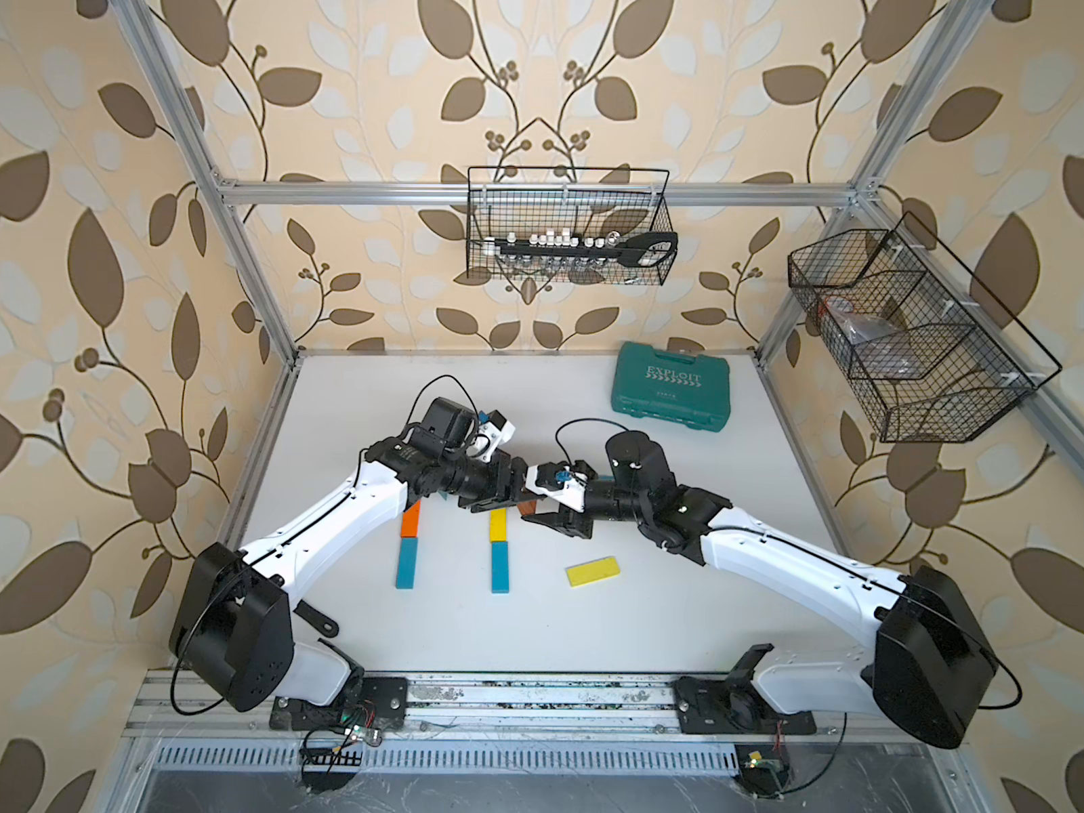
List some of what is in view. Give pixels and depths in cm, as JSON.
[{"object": "long yellow block", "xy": [595, 570], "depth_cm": 89.1}, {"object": "green plastic tool case", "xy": [648, 383], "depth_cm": 111.0}, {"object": "plastic bag in basket", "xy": [874, 346], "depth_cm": 71.2}, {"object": "socket rail with sockets", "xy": [556, 248], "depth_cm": 83.5}]
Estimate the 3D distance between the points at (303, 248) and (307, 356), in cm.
29.2
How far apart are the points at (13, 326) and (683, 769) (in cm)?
102.3
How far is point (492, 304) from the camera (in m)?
1.151
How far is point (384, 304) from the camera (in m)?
1.154
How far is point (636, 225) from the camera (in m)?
0.991
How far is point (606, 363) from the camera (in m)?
1.205
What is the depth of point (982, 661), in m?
0.438
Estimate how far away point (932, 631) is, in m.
0.462
